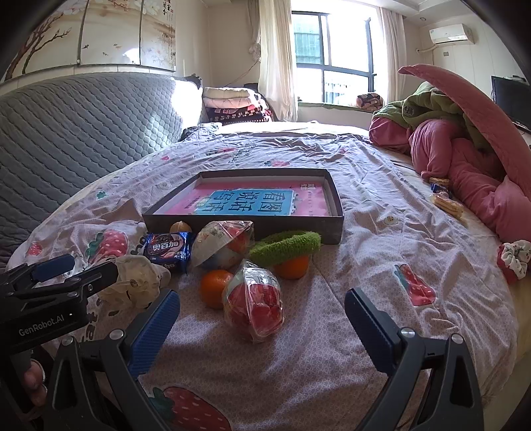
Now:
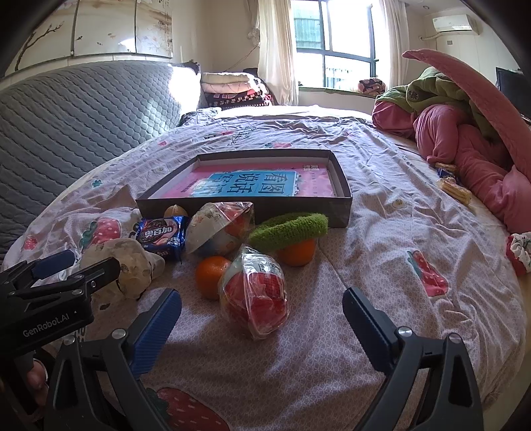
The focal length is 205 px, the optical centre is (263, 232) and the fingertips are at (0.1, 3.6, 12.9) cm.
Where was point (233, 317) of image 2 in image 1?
[235, 322]
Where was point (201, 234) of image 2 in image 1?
[206, 249]
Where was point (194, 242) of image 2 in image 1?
[200, 257]
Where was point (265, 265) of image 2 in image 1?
[263, 278]
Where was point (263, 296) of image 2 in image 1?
[262, 304]
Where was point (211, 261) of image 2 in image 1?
[215, 274]
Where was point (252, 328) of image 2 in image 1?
[252, 331]
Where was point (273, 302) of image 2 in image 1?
[270, 309]
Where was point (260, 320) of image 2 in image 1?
[258, 324]
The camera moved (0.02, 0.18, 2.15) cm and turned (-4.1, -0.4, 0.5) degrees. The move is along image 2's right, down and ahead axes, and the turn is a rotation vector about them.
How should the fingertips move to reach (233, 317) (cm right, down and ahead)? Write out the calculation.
Match in image 1: (235, 322)
Lens distortion: too large to triangulate
Depth ≈ 12.0 cm
Right of the camera ≈ -1.9 cm
Down from the camera ≈ 5.4 cm
From the fingertips = (right, down, depth) − fingertips = (-1.9, 5.4, 12.0) − (0.1, 3.6, 12.9) = (-2.0, 1.8, -0.9) cm
If I closed now, would that point be between the fingertips? maybe
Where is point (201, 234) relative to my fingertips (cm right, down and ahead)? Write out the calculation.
Match in image 1: (206, 249)
Lens distortion: small
Corrected for the turn = (206, 249) rotated by (4.1, 0.4, -0.5) degrees = (208, 235)
Shift in x = 208 − 201 = 7 px, too small to triangulate
Depth ≈ 17.6 cm
Right of the camera ≈ -5.5 cm
Down from the camera ≈ 0.2 cm
From the fingertips = (right, down, depth) − fingertips = (-5.5, 0.2, 17.6) − (0.1, 3.6, 12.9) = (-5.6, -3.4, 4.7) cm
If I closed now, would that point be between the fingertips? no
